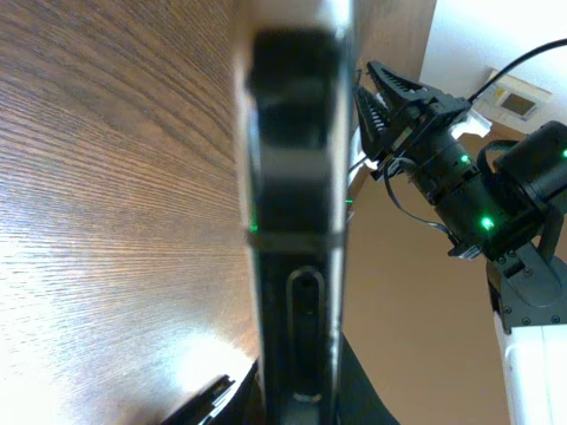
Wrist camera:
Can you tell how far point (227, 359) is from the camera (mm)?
It's roughly 602 mm from the lens.
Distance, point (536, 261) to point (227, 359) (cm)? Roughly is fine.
Roughly 46 cm in a straight line.
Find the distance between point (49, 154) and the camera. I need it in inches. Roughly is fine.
6 in or so.
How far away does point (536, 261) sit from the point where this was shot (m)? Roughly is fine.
The camera is 0.30 m from point (536, 261).
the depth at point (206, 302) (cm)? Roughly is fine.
It's 39 cm away.
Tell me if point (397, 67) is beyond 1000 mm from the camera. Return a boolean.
False
